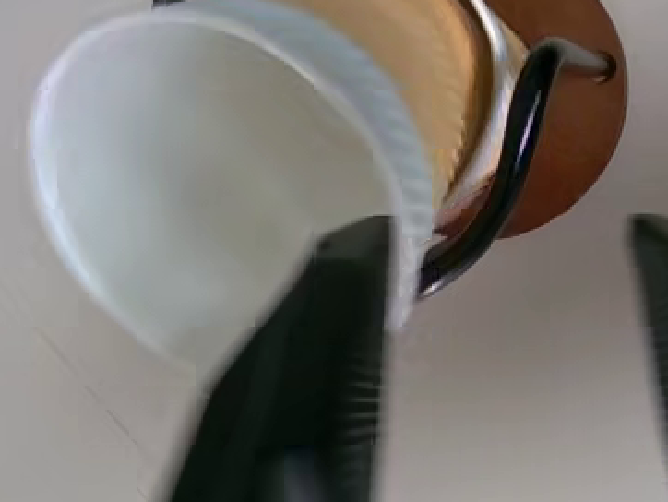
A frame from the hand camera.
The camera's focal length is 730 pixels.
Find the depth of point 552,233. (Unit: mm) 257 millimeters
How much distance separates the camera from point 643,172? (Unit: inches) 9.5 inches
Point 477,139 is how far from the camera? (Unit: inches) 6.4 inches
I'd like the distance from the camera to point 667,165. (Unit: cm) 23.7 centimeters
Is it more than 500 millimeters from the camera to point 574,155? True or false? false
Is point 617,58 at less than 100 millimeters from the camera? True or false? false
